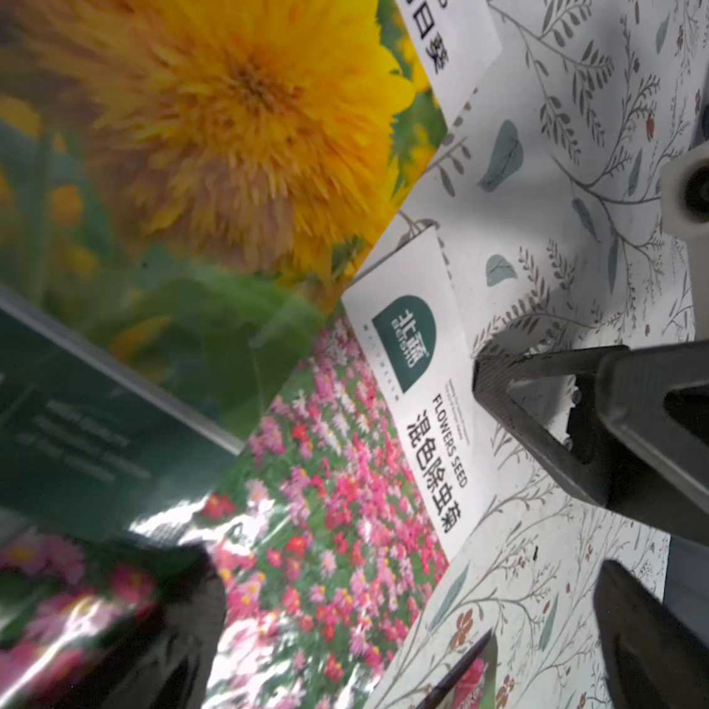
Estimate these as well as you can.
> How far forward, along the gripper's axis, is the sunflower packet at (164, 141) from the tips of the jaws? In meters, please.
That'd be 0.023 m.
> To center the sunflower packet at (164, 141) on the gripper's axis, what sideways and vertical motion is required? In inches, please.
Shift 1.7 in to the left and 3.3 in up.
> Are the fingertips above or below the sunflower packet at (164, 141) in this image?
In the image, the fingertips are below the sunflower packet at (164, 141).
